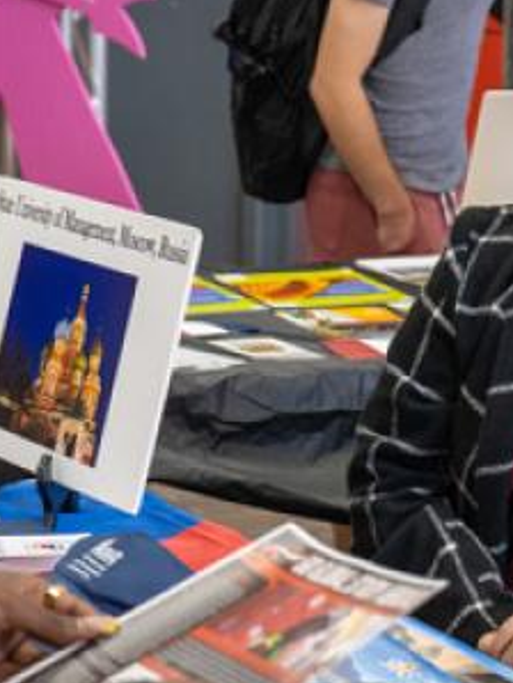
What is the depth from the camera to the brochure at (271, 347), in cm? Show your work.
Edges: (207, 342), (321, 355)
Actual size across the view: about 18.5 cm
Size in the image = sqrt((321 - 207)^2 + (355 - 342)^2) = 115 px
Focal length: about 2000 px
Distance from the camera = focal length * actual size / size in the image = 2000 * 18.5 / 115 = 321.7 cm
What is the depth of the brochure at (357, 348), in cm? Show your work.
Edges: (325, 348), (382, 349)
Actual size across the view: about 9.1 cm
Size in the image = sqrt((382 - 325)^2 + (349 - 348)^2) = 57 px
Distance from the camera = focal length * actual size / size in the image = 2000 * 9.1 / 57 = 319.3 cm
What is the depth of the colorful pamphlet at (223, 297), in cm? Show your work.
Edges: (186, 311), (263, 307)
Actual size across the view: about 13.8 cm
Size in the image = sqrt((263 - 186)^2 + (311 - 307)^2) = 77 px
Distance from the camera = focal length * actual size / size in the image = 2000 * 13.8 / 77 = 358.4 cm
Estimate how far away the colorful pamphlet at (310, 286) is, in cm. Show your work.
Edges: (214, 278), (408, 300)
Actual size across the view: about 35.7 cm
Size in the image = sqrt((408 - 214)^2 + (300 - 278)^2) = 195 px
Distance from the camera = focal length * actual size / size in the image = 2000 * 35.7 / 195 = 366.2 cm
